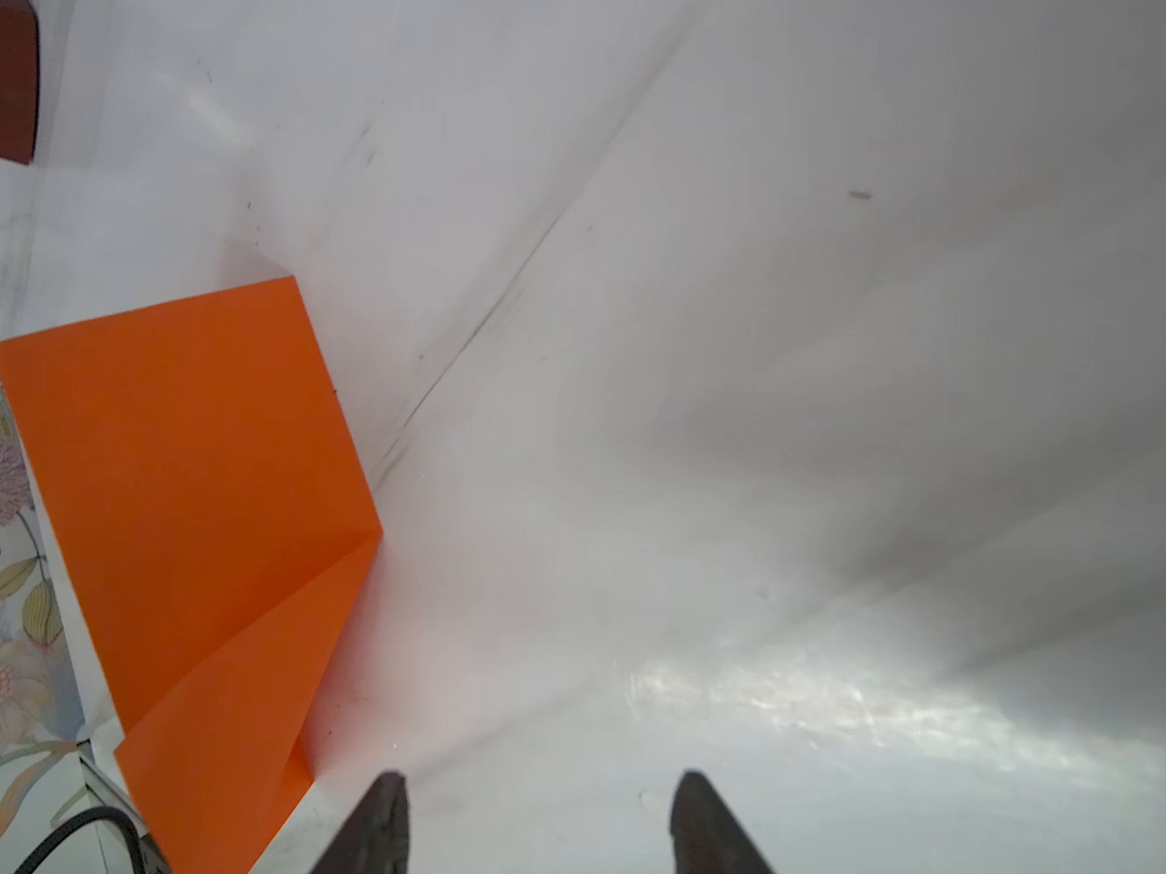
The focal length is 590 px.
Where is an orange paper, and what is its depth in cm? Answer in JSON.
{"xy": [188, 444], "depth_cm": 19.5}
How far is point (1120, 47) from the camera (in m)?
0.084
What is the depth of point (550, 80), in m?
0.142
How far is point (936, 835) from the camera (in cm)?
11.8
